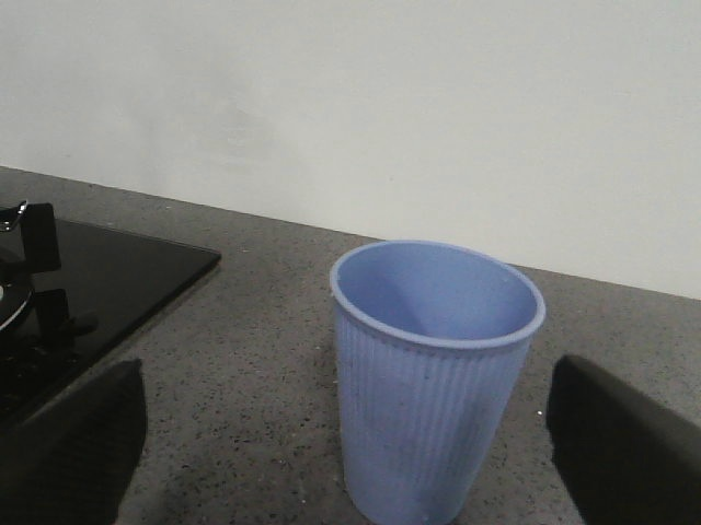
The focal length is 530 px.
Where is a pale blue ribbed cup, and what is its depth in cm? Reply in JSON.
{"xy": [439, 319], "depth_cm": 24.4}
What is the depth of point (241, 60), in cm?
48.4
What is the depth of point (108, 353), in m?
0.326
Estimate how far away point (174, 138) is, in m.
0.532
